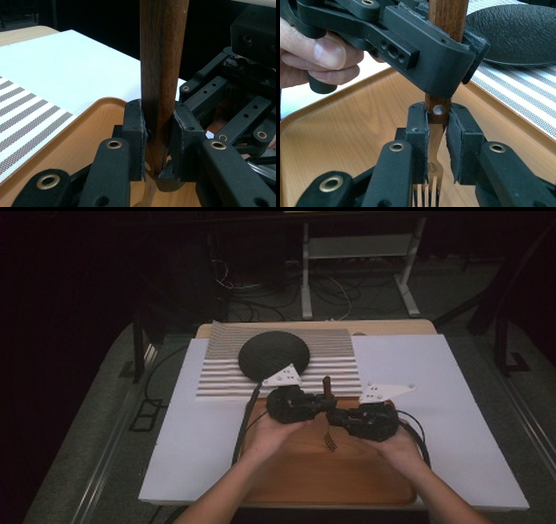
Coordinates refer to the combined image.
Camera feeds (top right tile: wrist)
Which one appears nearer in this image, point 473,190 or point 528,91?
point 473,190

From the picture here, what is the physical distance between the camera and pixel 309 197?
0.05m

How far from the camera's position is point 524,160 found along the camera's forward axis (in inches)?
7.33

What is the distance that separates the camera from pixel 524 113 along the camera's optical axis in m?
0.23

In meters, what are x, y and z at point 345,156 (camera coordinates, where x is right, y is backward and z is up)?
(-0.086, -0.220, -0.063)

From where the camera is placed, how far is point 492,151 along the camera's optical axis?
2.61 inches

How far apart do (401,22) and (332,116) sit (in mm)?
225

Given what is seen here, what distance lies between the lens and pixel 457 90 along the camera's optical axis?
0.867 feet

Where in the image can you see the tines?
(428, 191)

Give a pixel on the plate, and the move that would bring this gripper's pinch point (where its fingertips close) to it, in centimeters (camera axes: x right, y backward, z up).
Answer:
(528, 34), offset (18.4, -21.2, 12.8)

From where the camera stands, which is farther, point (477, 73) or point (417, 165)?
point (477, 73)

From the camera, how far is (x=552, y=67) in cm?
27.5

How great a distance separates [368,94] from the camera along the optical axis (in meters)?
0.29

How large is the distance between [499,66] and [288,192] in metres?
0.32

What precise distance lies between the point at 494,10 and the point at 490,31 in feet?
0.24

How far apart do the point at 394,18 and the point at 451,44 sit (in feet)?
0.09

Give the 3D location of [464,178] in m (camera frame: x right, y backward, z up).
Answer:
(0.019, -0.077, -0.031)

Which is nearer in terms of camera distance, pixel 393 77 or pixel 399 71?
pixel 399 71

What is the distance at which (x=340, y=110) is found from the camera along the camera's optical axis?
0.892 ft
